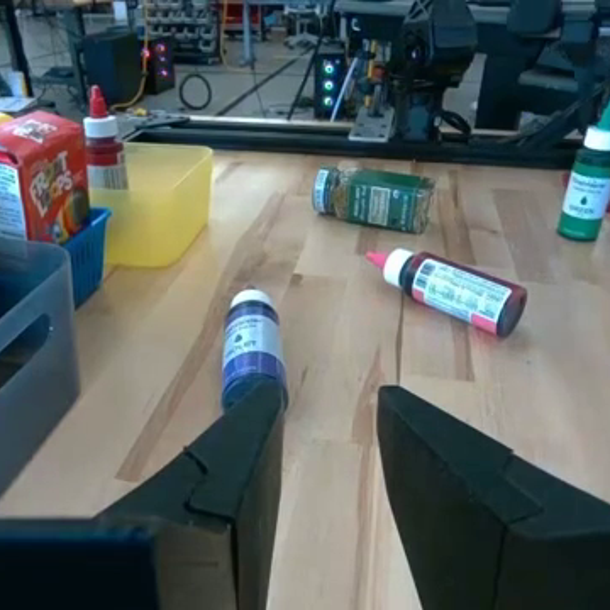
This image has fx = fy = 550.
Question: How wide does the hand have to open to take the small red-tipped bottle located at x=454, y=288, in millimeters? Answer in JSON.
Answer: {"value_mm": 34}

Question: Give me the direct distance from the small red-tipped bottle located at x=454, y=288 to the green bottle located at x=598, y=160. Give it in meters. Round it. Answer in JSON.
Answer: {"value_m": 0.22}

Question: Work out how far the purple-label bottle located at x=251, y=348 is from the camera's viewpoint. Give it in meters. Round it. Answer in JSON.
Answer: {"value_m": 0.31}

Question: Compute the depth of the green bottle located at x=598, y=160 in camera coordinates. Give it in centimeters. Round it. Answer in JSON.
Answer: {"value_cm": 48}

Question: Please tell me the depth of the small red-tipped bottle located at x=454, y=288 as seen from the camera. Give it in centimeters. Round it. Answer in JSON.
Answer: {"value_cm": 39}

